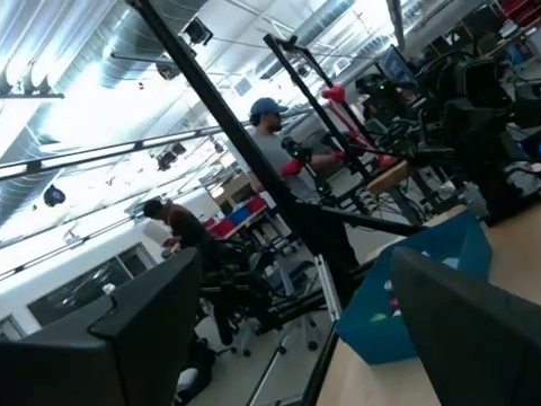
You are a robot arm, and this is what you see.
What is the depth value of the spot at (212, 21)? Round it.
around 3.5 metres
Depth estimate for the spot at (38, 237), please. Round it.
around 4.4 metres
Find the depth of the spot at (182, 271). Round it.
around 0.1 metres
How much more distant from the viewpoint is the spot at (36, 26) than the spot at (526, 252)? Round it.
around 1.5 metres
how about the spot at (51, 146), is it farther than 6.2 metres from the camera
(Y/N)
N
